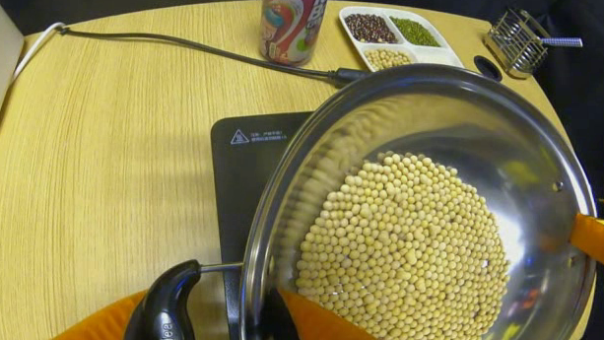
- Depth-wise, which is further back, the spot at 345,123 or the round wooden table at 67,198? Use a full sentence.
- Of the spot at 345,123 and the round wooden table at 67,198, the camera is farther from the round wooden table at 67,198.
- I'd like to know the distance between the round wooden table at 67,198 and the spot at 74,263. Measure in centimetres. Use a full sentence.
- The real-world distance between the round wooden table at 67,198 and the spot at 74,263 is approximately 6.7 cm.
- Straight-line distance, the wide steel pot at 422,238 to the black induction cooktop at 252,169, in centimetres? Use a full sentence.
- The segment joining the wide steel pot at 422,238 and the black induction cooktop at 252,169 has a length of 12.5 cm.
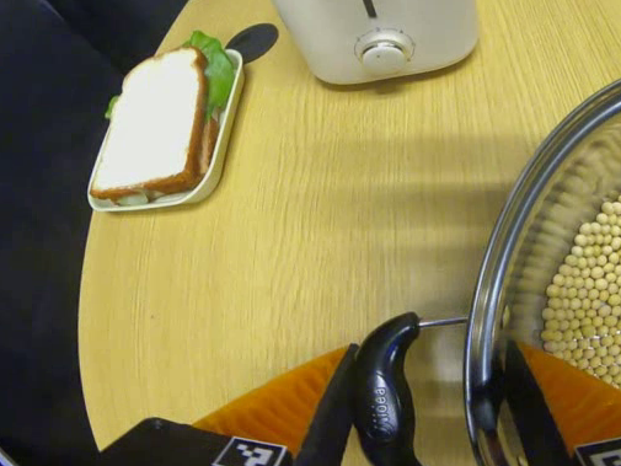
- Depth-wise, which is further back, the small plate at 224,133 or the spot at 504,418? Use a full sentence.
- Of the small plate at 224,133 and the spot at 504,418, the camera is farther from the small plate at 224,133.
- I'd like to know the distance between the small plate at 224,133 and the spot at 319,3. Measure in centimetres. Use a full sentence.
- The real-world distance between the small plate at 224,133 and the spot at 319,3 is approximately 12.6 cm.
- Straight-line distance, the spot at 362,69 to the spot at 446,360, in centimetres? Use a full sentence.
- The segment joining the spot at 362,69 and the spot at 446,360 has a length of 19.9 cm.
